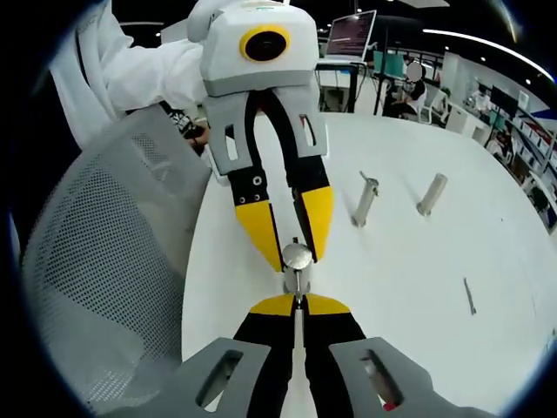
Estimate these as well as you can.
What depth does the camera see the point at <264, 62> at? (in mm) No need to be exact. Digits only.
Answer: 85
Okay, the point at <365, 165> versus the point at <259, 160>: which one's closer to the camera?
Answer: point at <259, 160>
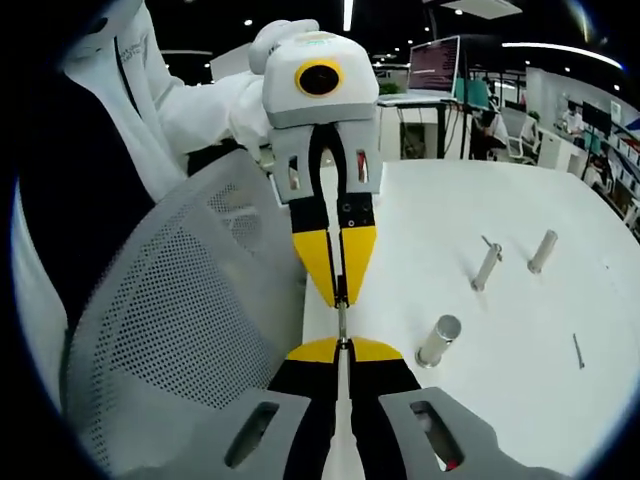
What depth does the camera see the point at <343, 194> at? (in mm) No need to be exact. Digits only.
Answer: 131
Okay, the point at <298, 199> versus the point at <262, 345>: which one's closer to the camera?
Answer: point at <298, 199>
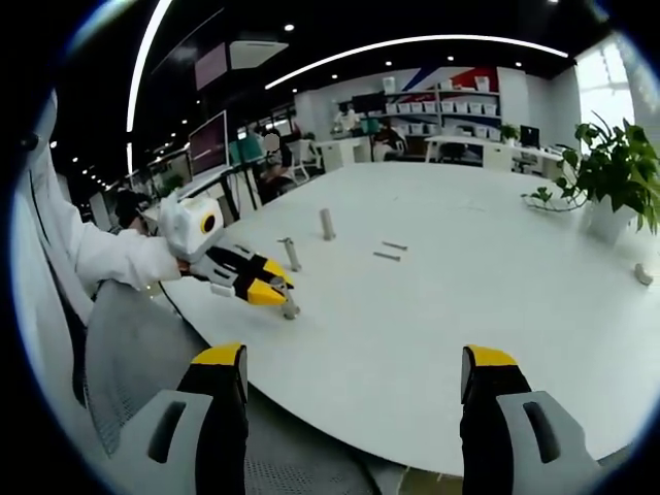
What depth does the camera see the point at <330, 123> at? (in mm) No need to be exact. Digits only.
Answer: 5265
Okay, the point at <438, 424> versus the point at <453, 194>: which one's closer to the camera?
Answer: point at <438, 424>
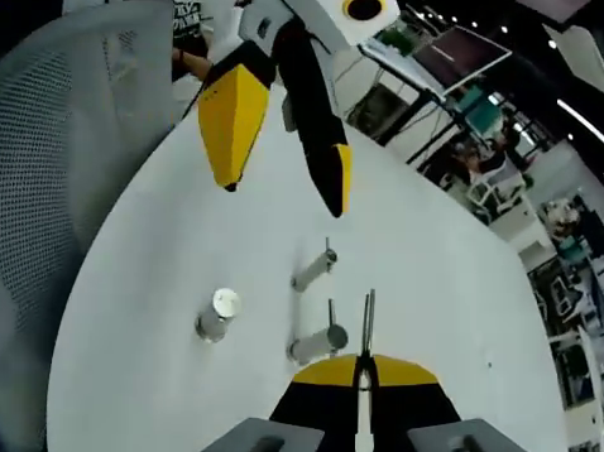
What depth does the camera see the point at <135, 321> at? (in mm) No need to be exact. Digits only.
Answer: 175
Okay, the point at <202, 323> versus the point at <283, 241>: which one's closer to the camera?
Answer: point at <202, 323>
